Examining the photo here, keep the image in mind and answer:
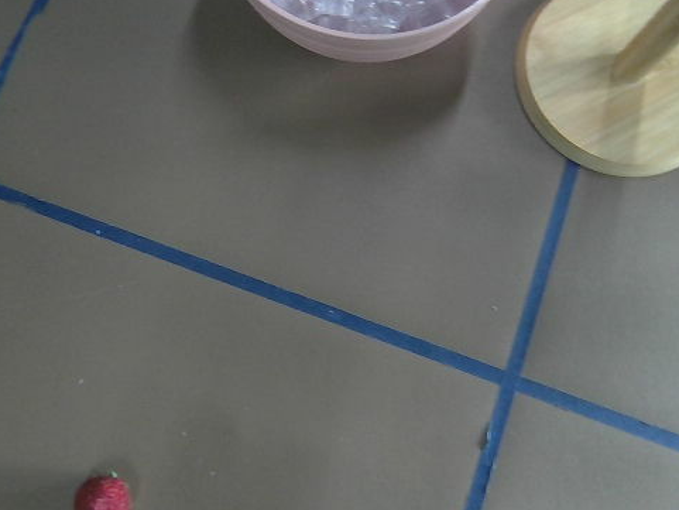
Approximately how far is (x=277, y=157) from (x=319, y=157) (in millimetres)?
29

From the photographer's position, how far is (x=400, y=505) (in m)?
0.406

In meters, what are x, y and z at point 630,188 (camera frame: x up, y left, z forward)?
(0.046, -0.201, 0.451)

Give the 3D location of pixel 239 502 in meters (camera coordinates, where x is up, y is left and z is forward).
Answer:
(-0.150, 0.061, 0.404)

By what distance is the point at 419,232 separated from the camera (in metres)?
0.440

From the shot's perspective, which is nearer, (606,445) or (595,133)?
(606,445)

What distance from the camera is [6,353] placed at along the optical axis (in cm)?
41.6

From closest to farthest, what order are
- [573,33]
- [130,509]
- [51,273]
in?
[130,509] < [51,273] < [573,33]

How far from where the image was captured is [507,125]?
458mm

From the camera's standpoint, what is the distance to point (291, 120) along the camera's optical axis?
0.454m

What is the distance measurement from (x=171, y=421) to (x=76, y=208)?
0.509ft

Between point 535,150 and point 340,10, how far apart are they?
0.542 ft

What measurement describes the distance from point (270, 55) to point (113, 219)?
159 millimetres

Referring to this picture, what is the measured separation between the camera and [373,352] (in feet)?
1.391

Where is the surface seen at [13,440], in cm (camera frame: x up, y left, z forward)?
(-11.4, 20.1, 40.6)

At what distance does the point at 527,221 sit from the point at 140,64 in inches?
11.51

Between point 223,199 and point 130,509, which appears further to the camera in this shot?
point 223,199

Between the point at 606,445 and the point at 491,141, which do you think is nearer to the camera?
the point at 606,445

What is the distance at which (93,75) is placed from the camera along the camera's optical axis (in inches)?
17.96

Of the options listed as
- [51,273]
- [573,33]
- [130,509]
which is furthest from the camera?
[573,33]

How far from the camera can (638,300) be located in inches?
17.16

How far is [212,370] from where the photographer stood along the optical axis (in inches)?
16.48

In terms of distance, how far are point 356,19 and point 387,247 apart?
0.149 m
